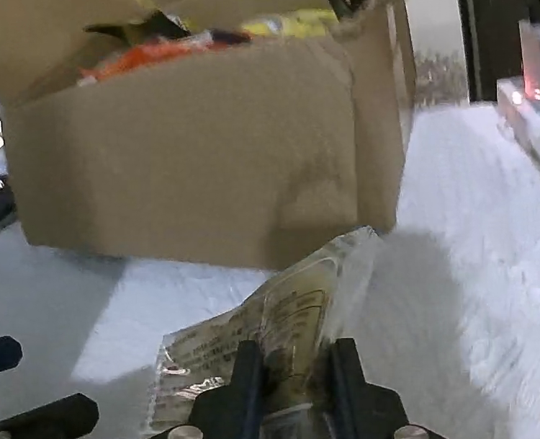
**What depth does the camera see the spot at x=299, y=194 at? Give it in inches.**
8.3 inches

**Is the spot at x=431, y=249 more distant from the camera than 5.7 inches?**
Yes

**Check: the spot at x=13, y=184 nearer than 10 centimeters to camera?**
No

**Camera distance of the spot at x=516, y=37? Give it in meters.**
0.353 meters

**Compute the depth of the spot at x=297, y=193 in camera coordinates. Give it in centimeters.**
21.0 centimeters

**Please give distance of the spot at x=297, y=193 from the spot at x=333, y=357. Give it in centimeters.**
11.5 centimeters

